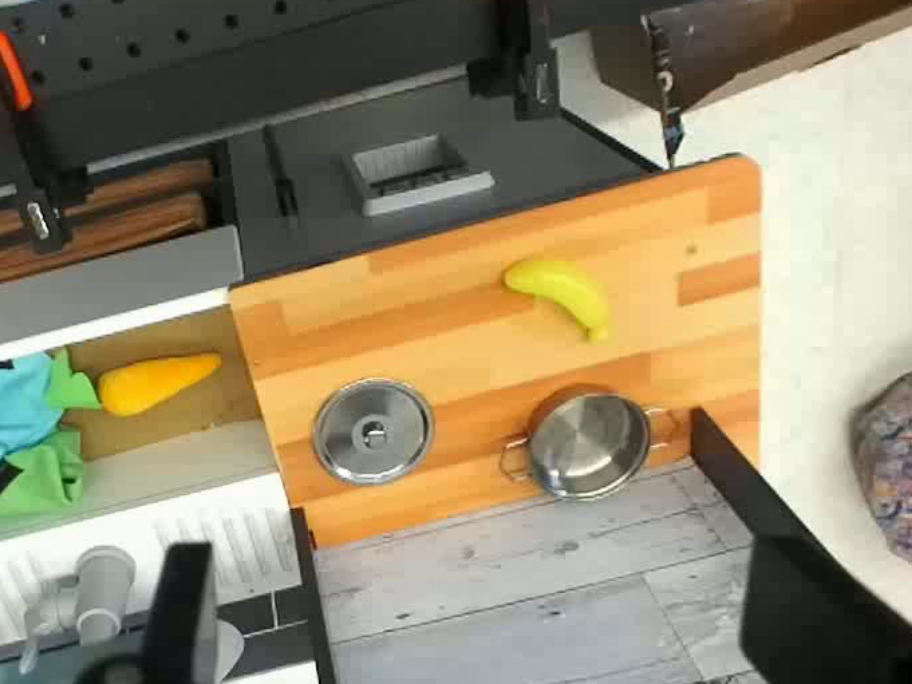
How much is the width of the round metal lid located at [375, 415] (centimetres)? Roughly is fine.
Approx. 10 centimetres.
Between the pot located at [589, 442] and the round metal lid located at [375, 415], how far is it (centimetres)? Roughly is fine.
Approx. 19 centimetres.
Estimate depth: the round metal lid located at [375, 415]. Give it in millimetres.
Approx. 801 millimetres.
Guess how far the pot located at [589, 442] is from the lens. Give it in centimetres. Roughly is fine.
Approx. 83 centimetres.
